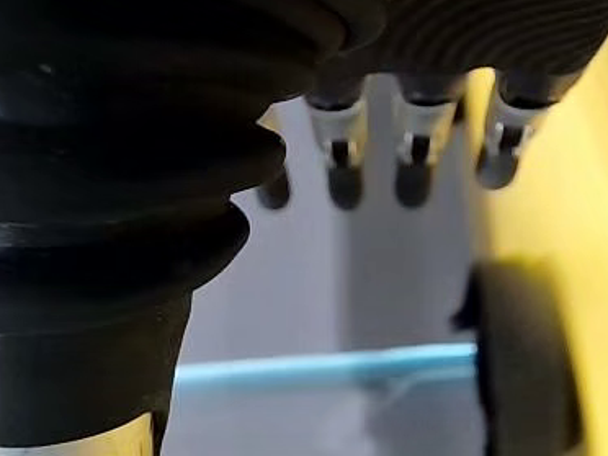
pixel 71,394 camera depth:
2.5 in.
measured distance pixel 530,438 to pixel 249,102:
11.4 in.
pixel 407,18 z distance from camera:
3.1 in.
shallower of pixel 530,455 and pixel 115,358:
Pixel 115,358.
depth to pixel 151,389:
2.8 in.
